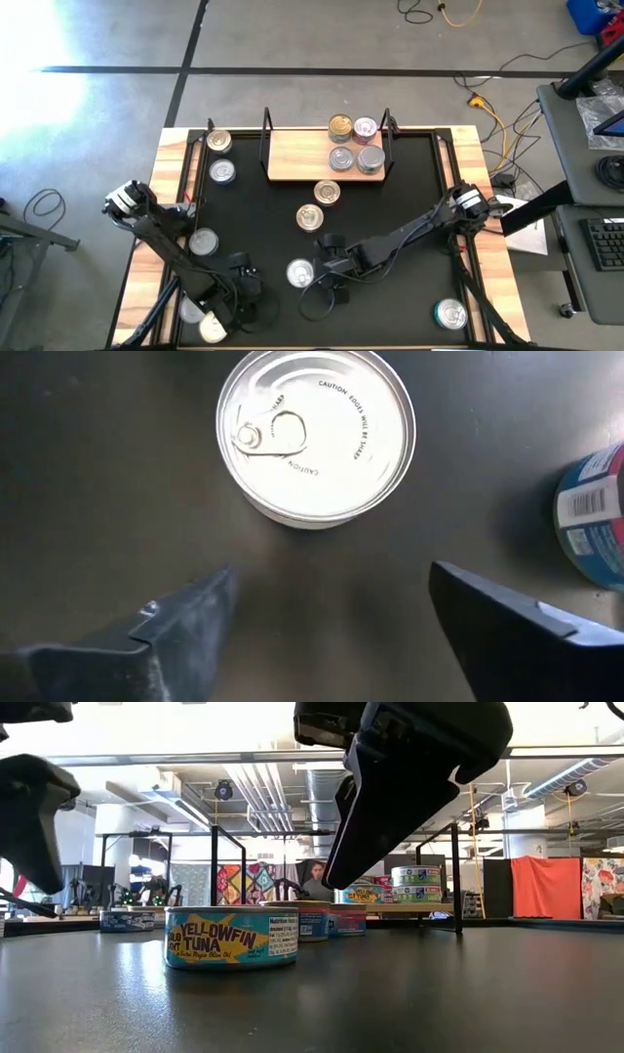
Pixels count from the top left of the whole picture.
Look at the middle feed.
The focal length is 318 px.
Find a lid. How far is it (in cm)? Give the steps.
Position in the image: (316, 434)
Endpoints: (217, 439), (415, 439)
Span in pixels = 415 - 217 = 198 px
Actual span: about 7.7 cm
Distance = focal length * actual span / span in pixels = 318 * 7.7 / 198 = 12.4 cm
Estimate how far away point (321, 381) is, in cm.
12.4
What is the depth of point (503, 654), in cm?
7.3
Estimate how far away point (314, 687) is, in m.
0.146
